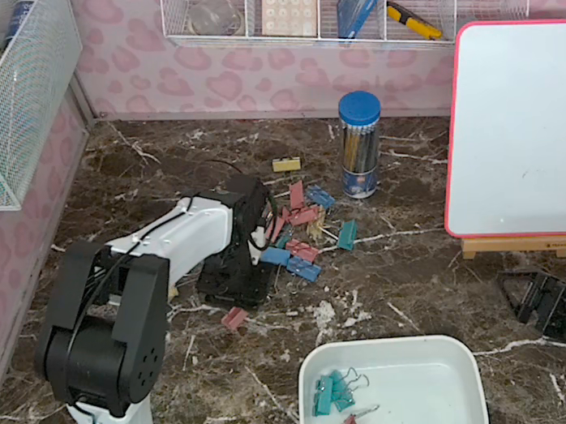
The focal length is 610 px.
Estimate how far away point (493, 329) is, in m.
0.939
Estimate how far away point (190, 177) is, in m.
1.139
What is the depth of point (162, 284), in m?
0.527
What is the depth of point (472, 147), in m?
0.922
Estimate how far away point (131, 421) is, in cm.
55.2
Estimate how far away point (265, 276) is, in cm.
87.9
